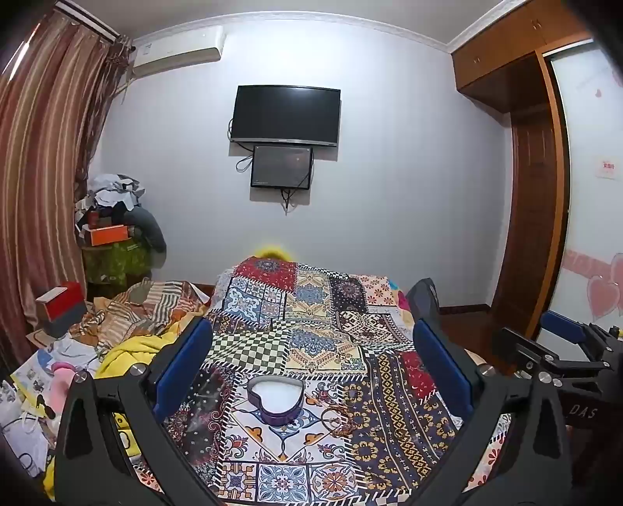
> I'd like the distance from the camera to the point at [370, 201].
1.65 m
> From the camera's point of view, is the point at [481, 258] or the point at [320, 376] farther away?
The point at [481, 258]
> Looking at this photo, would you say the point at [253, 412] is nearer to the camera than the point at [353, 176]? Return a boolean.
True
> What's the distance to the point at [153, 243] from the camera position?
1.50 m
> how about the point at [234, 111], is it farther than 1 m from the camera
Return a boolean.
True
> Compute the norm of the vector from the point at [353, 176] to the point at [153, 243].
1.55 m
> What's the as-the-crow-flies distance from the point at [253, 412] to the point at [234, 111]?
1.67 m
